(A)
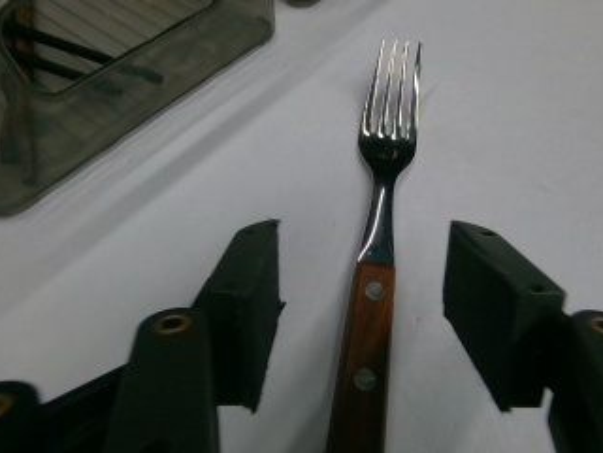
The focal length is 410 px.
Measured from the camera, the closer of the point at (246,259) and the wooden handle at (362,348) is the point at (246,259).
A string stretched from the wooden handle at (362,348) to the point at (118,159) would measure 12.1 cm.
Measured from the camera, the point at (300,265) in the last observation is 14.2 cm away.
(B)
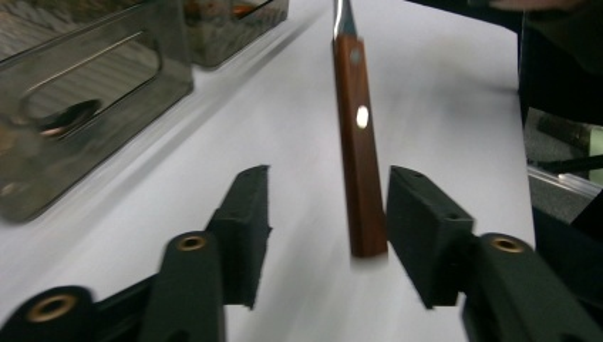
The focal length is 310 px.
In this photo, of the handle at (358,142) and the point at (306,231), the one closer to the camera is the handle at (358,142).
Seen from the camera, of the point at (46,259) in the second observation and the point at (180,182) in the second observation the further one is the point at (180,182) in the second observation.
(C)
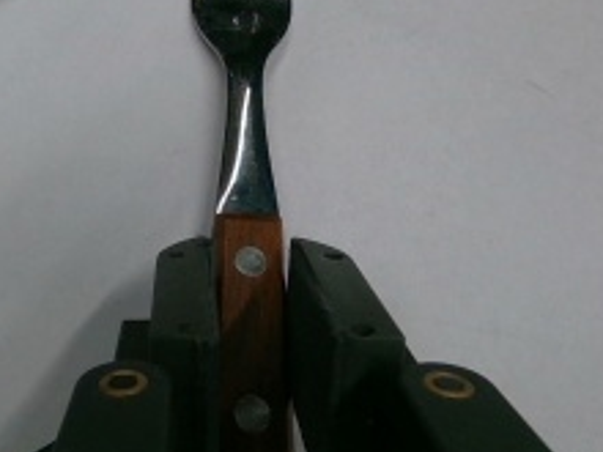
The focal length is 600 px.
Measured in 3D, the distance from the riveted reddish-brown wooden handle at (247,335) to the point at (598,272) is 8.1 cm.
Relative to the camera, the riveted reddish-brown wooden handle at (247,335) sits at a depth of 8.8 cm.
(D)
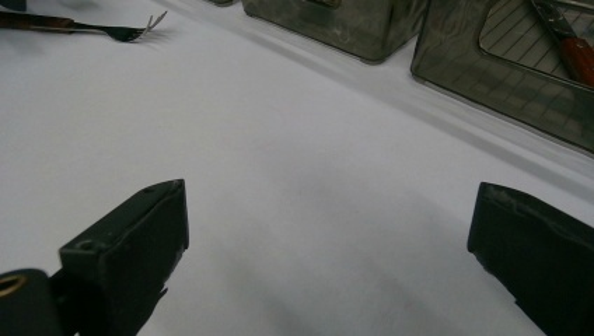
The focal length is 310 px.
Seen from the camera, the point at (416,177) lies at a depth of 15.2 cm.
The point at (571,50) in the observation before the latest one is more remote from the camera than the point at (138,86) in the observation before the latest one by 2.8 cm.
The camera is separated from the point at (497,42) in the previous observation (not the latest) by 15.5 cm.
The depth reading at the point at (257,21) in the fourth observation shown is 27.0 cm.
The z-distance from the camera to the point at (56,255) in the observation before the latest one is 11.0 cm.
